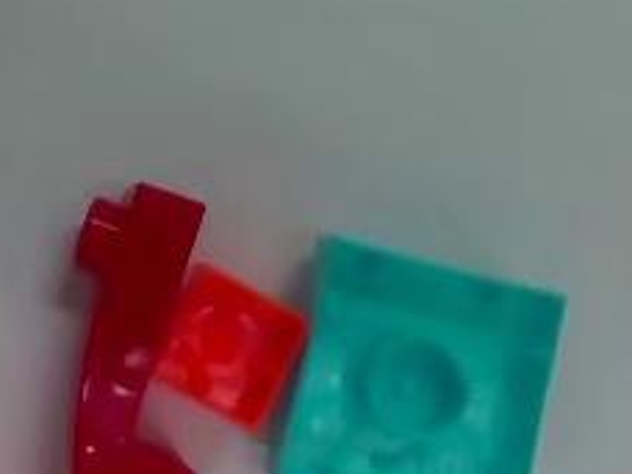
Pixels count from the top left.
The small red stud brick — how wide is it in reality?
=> ~1.6 centimetres.
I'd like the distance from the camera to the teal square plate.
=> ~21.7 centimetres.
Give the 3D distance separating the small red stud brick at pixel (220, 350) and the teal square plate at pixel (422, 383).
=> ~2.7 centimetres.
